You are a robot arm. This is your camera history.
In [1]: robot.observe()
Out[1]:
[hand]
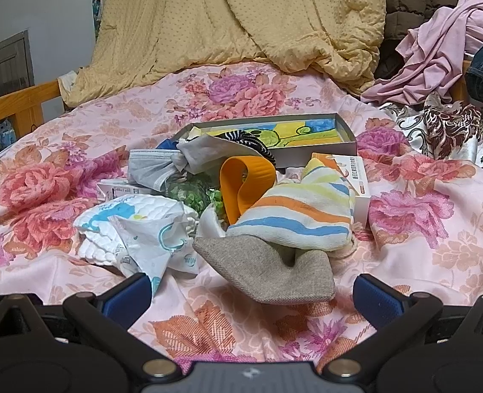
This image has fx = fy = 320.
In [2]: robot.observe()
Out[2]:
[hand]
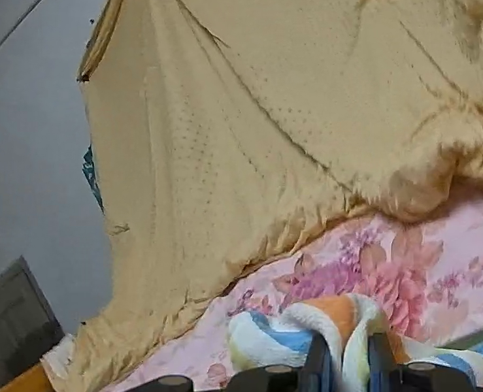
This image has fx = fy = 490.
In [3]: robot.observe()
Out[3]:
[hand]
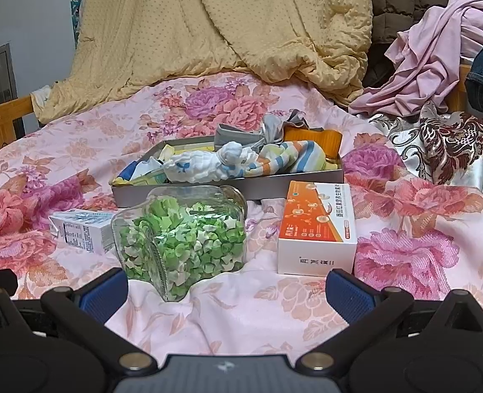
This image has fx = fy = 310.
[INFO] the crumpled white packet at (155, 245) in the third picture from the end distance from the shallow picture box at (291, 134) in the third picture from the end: 48.3 cm.
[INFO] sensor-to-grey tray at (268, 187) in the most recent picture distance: 40.9 cm.
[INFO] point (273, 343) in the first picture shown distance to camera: 21.5 cm.
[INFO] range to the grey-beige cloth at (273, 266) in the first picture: 24.2 cm.
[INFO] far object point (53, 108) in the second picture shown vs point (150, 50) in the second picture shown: Point (53, 108) in the second picture shown.
